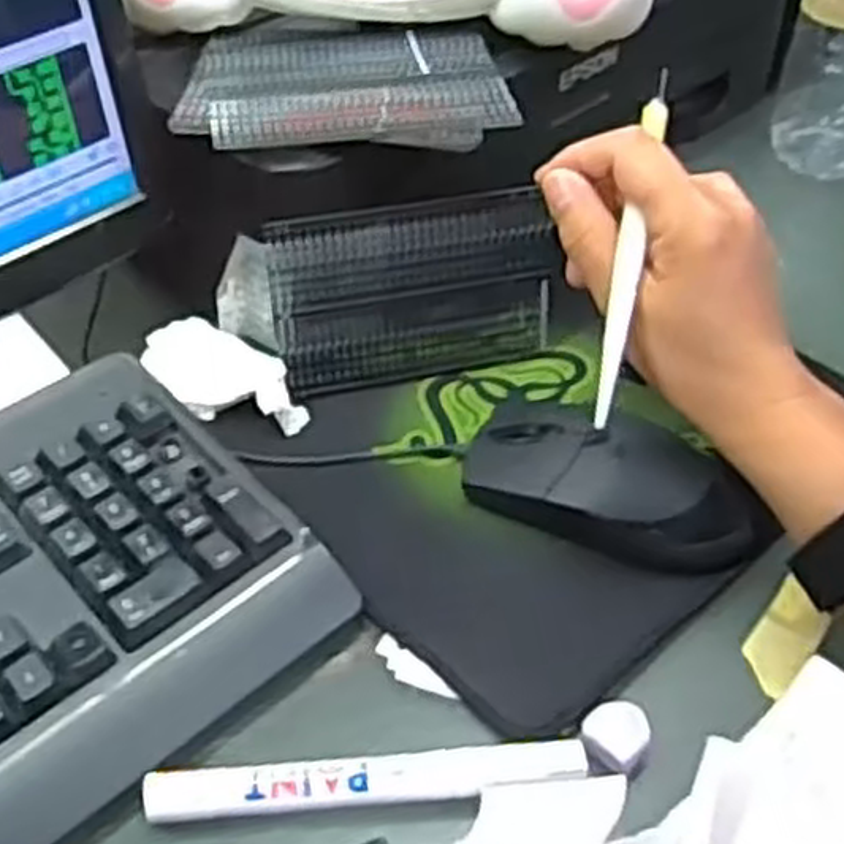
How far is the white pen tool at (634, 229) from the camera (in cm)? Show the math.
Edges: (659, 81), (600, 431)
Physical span across the line of sight: about 13.2 cm
Span in the image = sqrt((659 - 600)^2 + (431 - 81)^2) = 355 px
Focal length: about 1150 px
Depth = focal length * physical span / span in the image = 1150 * 13.2 / 355 = 42.8 cm
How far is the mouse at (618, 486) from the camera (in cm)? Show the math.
Edges: (479, 431), (771, 540)
Physical span across the line of sight: about 12.6 cm
Span in the image = sqrt((771 - 479)^2 + (540 - 431)^2) = 312 px
Depth = focal length * physical span / span in the image = 1150 * 12.6 / 312 = 46.4 cm
